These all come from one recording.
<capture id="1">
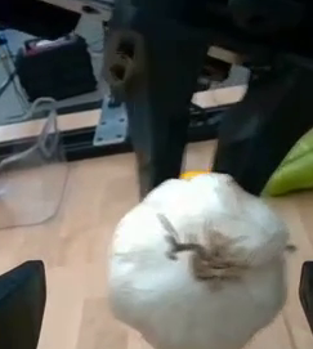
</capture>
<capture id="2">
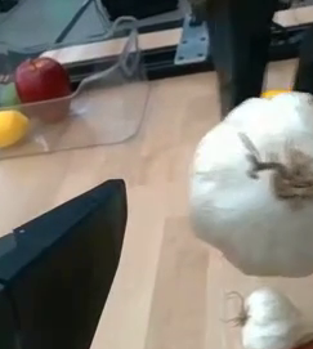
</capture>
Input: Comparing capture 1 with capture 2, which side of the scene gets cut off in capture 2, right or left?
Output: right
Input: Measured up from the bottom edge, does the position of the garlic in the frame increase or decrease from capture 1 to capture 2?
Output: increase
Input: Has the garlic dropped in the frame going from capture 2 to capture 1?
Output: yes
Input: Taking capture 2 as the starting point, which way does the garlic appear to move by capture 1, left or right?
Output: left
